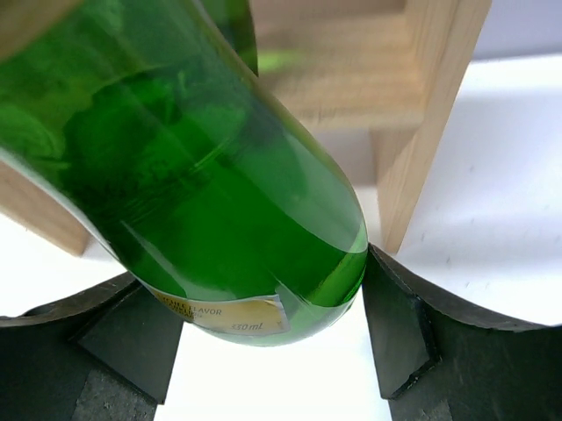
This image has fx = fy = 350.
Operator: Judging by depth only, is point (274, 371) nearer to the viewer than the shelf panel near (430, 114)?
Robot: no
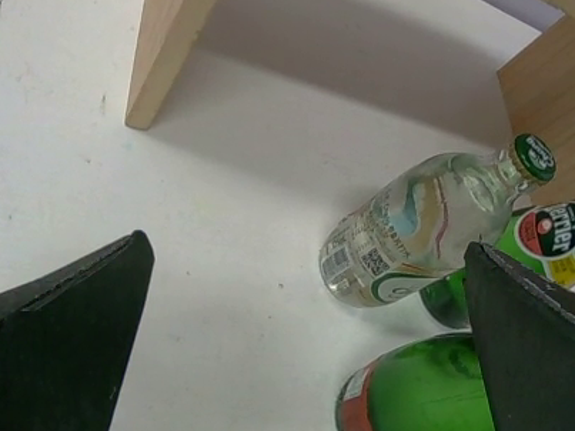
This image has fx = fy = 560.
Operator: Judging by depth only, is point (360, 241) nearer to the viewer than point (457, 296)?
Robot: yes
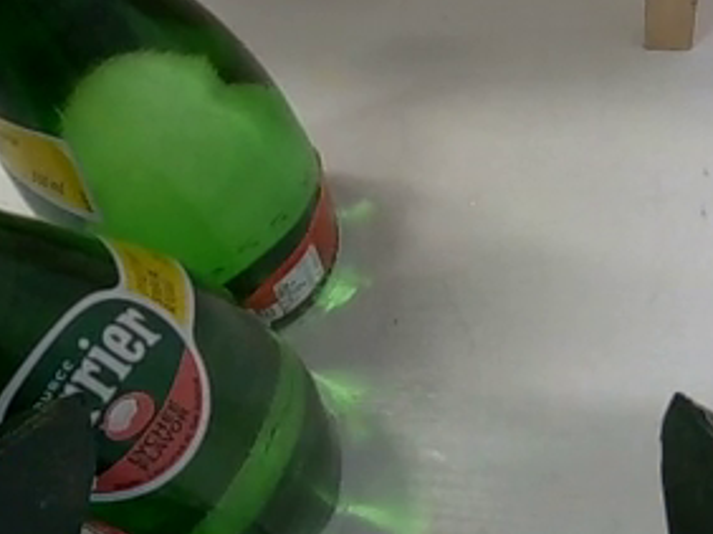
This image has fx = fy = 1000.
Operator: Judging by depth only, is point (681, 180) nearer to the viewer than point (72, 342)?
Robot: no
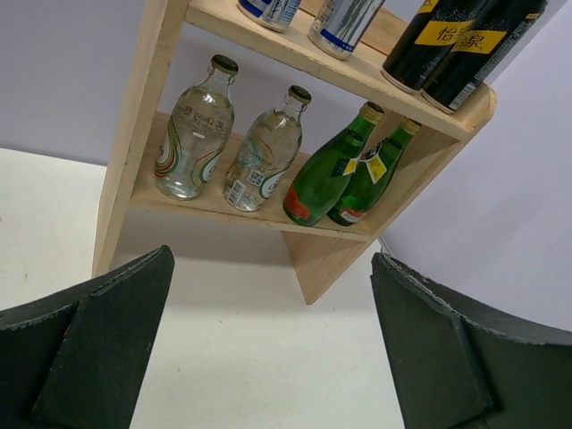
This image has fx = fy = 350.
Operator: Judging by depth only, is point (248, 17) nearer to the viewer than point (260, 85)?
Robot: yes
